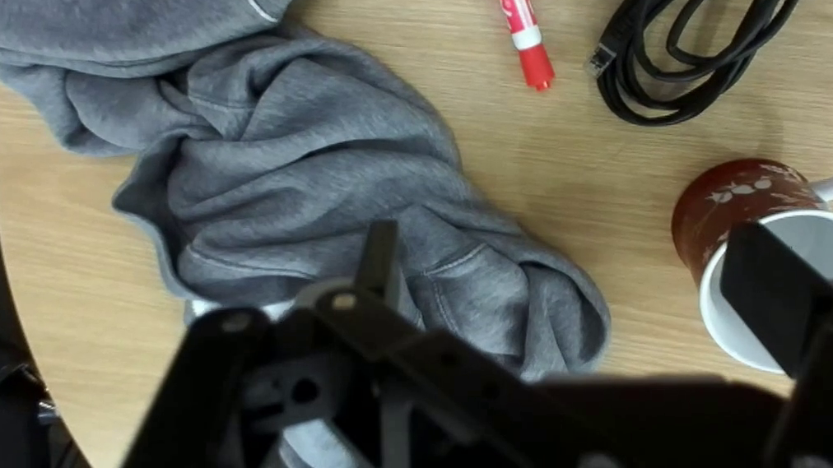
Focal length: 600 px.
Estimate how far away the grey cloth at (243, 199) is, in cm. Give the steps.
Physical size ≈ 18.2 cm
Endpoints: (159, 266), (398, 78)
Size in the image = √((398 − 159)² + (266 − 78)²) = 304 px
Distance = focal length × physical size ÷ size in the image = 600 × 18.2 ÷ 304 = 35.9 cm
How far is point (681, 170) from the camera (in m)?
0.379
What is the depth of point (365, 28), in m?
0.386
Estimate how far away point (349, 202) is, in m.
0.366
